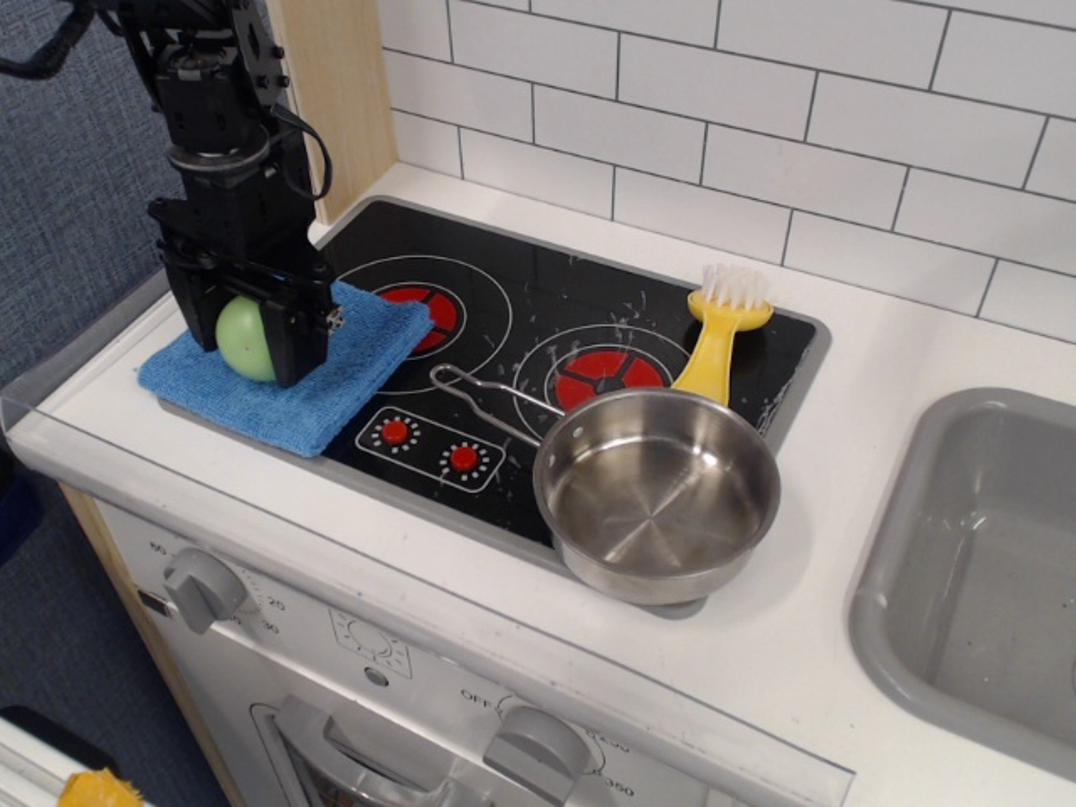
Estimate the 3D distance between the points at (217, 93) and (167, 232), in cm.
10.0
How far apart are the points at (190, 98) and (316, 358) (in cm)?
13.0
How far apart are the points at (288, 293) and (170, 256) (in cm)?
6.4
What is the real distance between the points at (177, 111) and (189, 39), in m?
0.031
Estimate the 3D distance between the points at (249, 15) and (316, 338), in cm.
14.4
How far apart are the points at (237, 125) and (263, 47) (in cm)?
3.1
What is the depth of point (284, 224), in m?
0.437
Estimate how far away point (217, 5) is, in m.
0.354
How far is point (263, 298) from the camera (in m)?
0.442
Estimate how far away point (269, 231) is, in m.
0.430
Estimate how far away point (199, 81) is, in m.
0.377
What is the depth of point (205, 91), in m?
0.380
